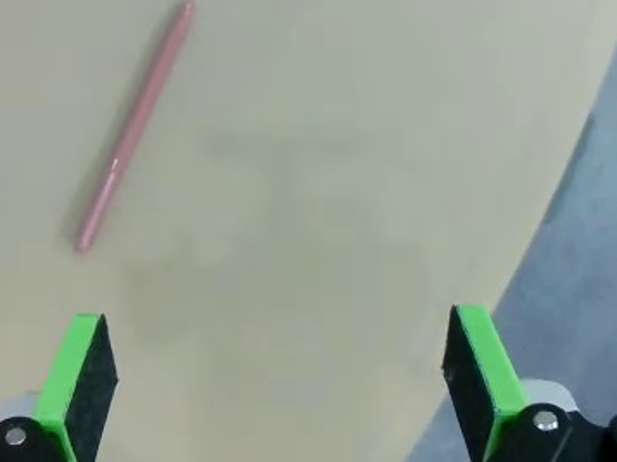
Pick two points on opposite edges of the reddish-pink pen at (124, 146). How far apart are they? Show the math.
True size ≈ 14.1 cm
Edge pixels: (78, 251), (190, 2)
Size in the image = √((190 - 78)² + (251 - 2)²) = 273 px
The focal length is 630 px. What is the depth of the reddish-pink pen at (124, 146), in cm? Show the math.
Distance from the camera = focal length × true size / size in the image = 630 × 14.1 / 273 = 32.5 cm
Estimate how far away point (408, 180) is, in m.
0.359
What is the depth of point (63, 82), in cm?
31.0
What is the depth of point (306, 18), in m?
0.340
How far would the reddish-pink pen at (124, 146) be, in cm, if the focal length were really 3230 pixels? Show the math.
Distance from the camera = focal length × true size / size in the image = 3230 × 14.1 / 273 = 166.8 cm
